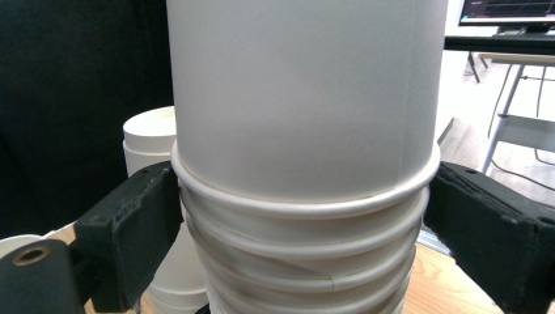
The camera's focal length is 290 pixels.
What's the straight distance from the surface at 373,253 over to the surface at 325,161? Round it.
3 centimetres.
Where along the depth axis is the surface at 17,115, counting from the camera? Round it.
93 centimetres.
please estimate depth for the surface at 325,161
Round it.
6 centimetres.
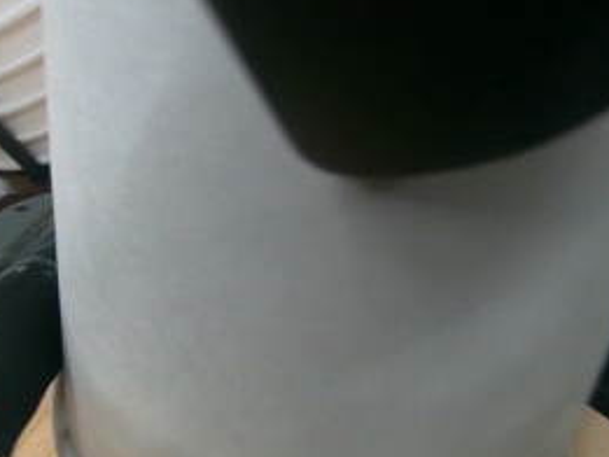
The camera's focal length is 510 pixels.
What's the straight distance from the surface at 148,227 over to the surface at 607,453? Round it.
13 centimetres.
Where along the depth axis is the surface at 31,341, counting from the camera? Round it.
7 centimetres.
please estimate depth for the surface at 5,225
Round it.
8 centimetres.
